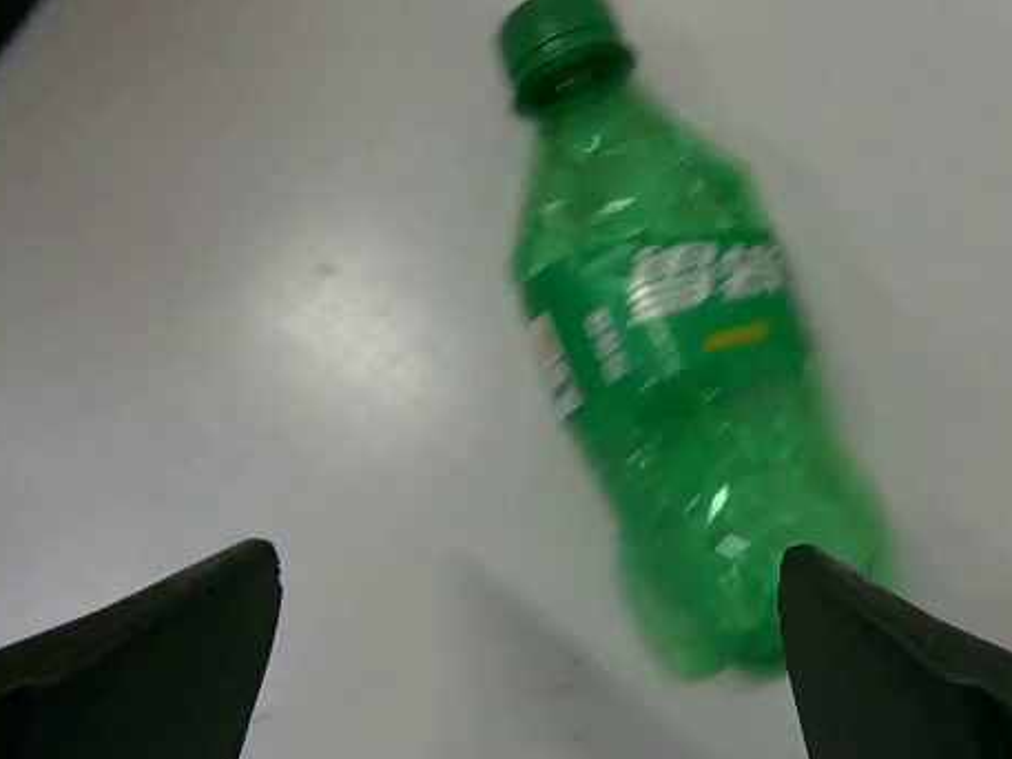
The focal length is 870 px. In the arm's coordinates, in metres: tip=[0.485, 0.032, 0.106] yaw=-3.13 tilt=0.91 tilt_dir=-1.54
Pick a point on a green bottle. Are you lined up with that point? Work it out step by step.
Green bottle: pixel (694, 381)
Where the gripper would land if lowered vertically: (547, 536)
Offset right in the picture ~ 0.034 m
Offset up in the picture ~ 0.037 m
Picture right, in the arm's axes = (cos(yaw), sin(yaw)) = (cos(-3.13), sin(-3.13)) = (-1.000, -0.012)
Picture up, in the arm's axes = (-sin(yaw), cos(yaw)) = (0.012, -1.000)
Move = offset right * picture right + offset up * picture up = 0.034 * (-1.000, -0.012) + 0.037 * (0.012, -1.000) = (-0.034, -0.037) m
New position = tip + move = (0.485, 0.032) + (-0.034, -0.037) = (0.451, -0.005) m
Length of the move = sqrt((-0.034)**2 + (-0.037)**2) = 0.050 m
Lined up (within 0.02 m)? 0.050 >= 0.02, so no
